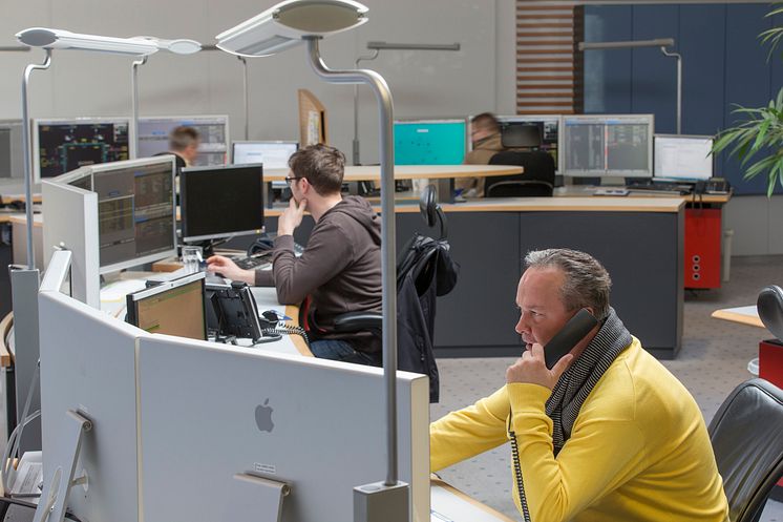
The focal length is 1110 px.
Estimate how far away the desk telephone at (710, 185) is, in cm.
742.2
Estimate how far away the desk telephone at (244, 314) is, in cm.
335.4
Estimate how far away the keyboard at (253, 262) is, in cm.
461.3
